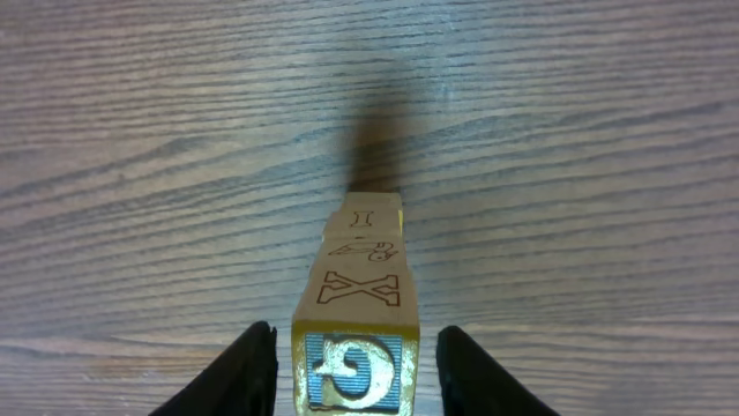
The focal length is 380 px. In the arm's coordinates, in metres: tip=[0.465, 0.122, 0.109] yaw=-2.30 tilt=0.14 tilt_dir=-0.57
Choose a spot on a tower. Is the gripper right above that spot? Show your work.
Tower: pixel (360, 277)
Where the gripper would land: (365, 344)
Offset right in the image ~ -0.002 m
Offset up in the image ~ 0.011 m
Image right, in the arm's axes = (cos(yaw), sin(yaw)) = (cos(-2.30), sin(-2.30)) = (-0.666, -0.746)
Image up, in the arm's axes = (-sin(yaw), cos(yaw)) = (0.746, -0.666)
Move = offset right * image right + offset up * image up = -0.002 * (-0.666, -0.746) + 0.011 * (0.746, -0.666) = (0.010, -0.006) m
Goal = tip + move = (0.465, 0.122) + (0.010, -0.006) = (0.475, 0.116) m
Length of the move = sqrt(0.010**2 + (-0.006)**2) = 0.012 m
Lined up (within 0.02 m)? 0.012 < 0.02, so yes
